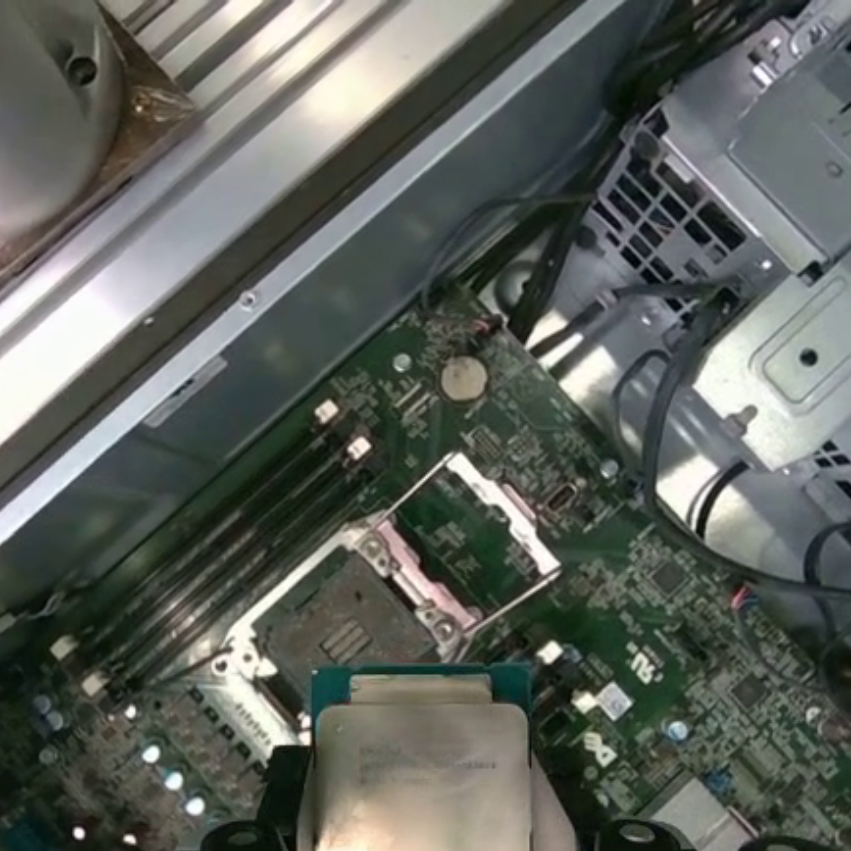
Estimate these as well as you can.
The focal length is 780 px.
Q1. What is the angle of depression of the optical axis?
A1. 81°

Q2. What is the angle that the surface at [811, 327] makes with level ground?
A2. 2°

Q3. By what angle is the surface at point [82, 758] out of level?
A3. 1°

